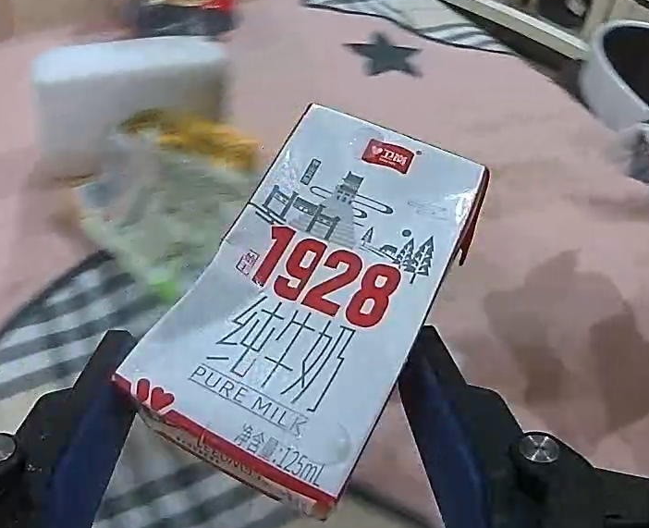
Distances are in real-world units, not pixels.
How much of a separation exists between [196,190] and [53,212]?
0.066 meters

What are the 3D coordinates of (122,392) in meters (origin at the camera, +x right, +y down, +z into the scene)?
(-0.036, 0.024, 0.099)

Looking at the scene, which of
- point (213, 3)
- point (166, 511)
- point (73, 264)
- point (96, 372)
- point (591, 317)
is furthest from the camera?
point (213, 3)

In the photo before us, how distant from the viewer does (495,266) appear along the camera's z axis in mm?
226

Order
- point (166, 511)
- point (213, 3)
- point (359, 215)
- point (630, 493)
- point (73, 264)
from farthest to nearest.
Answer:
point (213, 3) → point (73, 264) → point (166, 511) → point (359, 215) → point (630, 493)

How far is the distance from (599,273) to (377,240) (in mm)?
160

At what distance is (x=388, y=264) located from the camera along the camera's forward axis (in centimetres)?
11.5

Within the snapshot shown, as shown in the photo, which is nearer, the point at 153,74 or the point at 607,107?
the point at 153,74

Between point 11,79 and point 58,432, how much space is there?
244 mm

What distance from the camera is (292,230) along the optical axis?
0.119m

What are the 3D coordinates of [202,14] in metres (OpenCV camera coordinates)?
(-0.061, -0.126, 0.265)

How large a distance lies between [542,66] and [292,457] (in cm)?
141.7

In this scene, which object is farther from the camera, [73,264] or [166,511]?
[73,264]

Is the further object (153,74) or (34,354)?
(153,74)

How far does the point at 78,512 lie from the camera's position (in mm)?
77

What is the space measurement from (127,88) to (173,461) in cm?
13.7

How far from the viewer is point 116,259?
0.652 ft

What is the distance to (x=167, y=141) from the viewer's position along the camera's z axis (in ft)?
0.626

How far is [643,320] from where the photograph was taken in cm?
21.9

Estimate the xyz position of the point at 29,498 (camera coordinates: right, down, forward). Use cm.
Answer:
(-4.1, 3.5, 6.9)

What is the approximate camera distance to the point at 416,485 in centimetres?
16.6

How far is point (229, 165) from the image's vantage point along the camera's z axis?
20.3 centimetres

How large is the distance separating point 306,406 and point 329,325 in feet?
0.055
